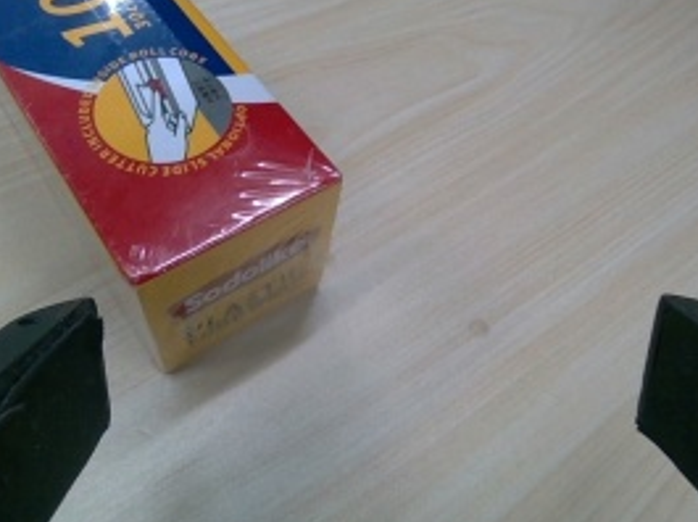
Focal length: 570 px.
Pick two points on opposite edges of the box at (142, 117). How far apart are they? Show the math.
Real span ≈ 4.9 cm
Edges: (59, 166), (242, 60)
Span in the image = sqrt((242 - 59)^2 + (166 - 60)^2) = 211 px
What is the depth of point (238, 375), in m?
0.154
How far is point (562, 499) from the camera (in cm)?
15.0
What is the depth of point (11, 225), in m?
0.167
